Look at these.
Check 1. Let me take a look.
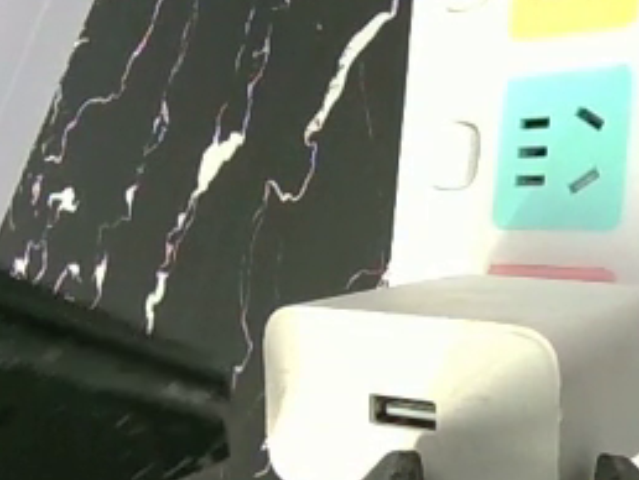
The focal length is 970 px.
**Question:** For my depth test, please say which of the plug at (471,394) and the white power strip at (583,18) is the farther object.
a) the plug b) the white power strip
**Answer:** b

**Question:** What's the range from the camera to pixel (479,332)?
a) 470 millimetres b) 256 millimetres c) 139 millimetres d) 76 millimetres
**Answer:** c

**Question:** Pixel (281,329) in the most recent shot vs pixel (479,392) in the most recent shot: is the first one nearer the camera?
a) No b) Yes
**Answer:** a

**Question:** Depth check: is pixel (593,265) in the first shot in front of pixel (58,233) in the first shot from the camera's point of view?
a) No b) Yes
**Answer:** b

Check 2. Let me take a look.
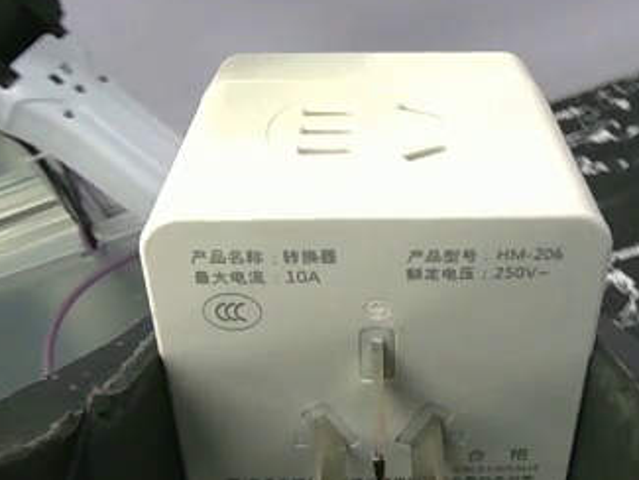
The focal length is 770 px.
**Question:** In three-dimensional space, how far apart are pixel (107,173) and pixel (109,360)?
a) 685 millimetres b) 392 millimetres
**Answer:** b

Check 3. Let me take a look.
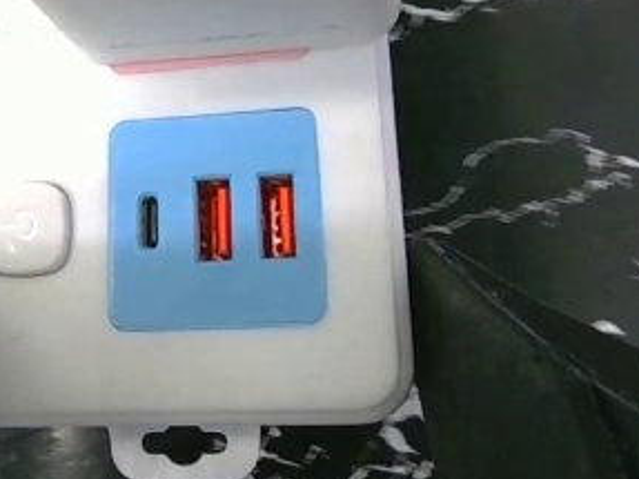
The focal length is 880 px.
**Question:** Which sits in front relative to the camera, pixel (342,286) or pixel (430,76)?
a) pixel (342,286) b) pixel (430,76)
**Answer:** a

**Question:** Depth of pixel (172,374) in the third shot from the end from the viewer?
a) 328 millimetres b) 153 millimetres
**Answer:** b

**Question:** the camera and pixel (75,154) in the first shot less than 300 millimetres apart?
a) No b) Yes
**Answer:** a

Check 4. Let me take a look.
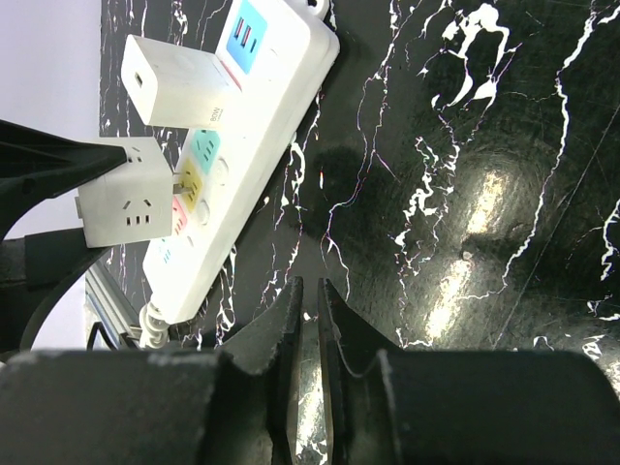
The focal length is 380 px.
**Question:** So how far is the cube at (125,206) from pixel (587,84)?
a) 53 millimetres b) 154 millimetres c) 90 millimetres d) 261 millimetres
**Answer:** d

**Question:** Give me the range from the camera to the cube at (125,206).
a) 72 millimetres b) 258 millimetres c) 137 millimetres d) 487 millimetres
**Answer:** b

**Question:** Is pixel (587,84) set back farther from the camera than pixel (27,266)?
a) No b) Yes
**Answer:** a

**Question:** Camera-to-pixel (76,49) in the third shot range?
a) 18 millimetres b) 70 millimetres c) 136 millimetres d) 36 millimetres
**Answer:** c

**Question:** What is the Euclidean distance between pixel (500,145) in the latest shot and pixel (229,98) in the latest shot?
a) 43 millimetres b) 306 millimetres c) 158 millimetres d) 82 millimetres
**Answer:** c

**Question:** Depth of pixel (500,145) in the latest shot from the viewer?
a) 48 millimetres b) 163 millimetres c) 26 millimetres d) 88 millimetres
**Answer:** b

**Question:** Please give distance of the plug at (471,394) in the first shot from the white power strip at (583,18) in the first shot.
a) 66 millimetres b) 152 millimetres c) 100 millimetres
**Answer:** c

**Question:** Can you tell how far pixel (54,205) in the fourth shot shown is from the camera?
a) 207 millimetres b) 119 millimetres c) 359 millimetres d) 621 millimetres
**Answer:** d

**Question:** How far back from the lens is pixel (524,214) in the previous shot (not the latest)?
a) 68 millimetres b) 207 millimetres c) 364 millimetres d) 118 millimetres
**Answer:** b

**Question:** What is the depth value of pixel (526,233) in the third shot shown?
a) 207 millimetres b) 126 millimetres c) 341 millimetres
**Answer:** a

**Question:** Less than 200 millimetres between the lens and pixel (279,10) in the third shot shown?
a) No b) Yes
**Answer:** b

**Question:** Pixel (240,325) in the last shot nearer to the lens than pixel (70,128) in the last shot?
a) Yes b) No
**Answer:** a

